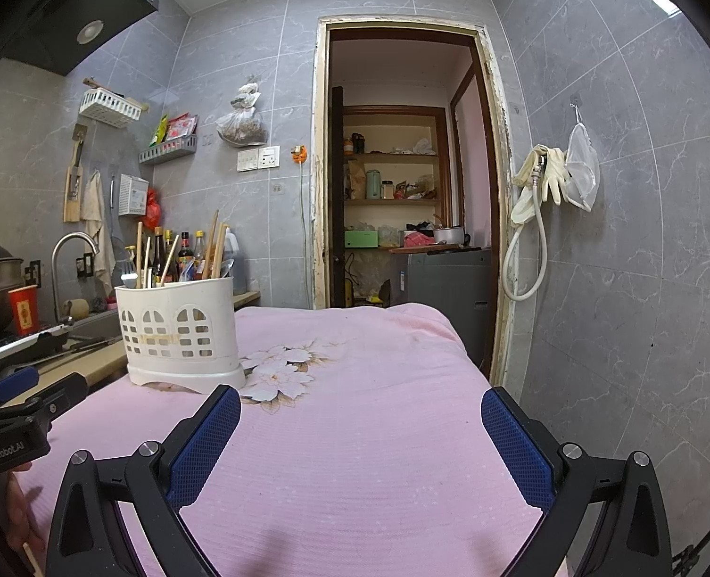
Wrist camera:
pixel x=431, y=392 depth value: 28.7 cm
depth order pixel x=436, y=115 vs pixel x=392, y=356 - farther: Pixel x=436, y=115
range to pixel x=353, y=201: 226.3 cm
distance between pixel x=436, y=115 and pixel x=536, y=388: 215.4 cm
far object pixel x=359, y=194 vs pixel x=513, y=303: Pixel x=359, y=194
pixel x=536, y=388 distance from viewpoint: 92.6 cm
